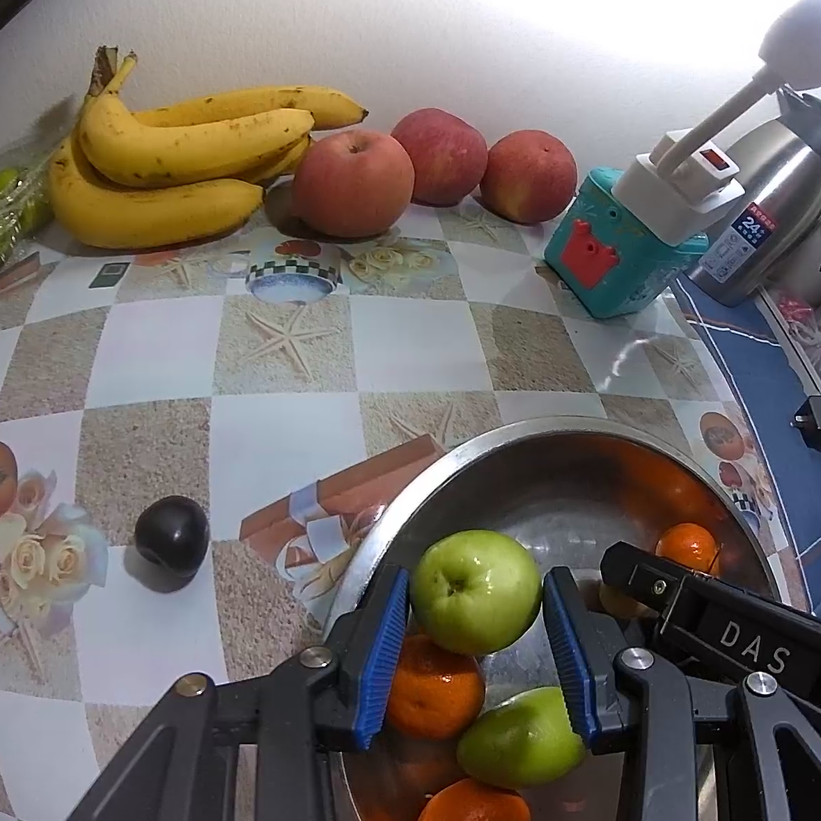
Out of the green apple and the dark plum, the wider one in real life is the green apple.
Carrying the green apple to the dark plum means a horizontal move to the left in the frame.
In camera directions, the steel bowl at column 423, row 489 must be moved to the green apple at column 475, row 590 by 1.7 centimetres to the right, 2.5 centimetres down and 3.4 centimetres back.
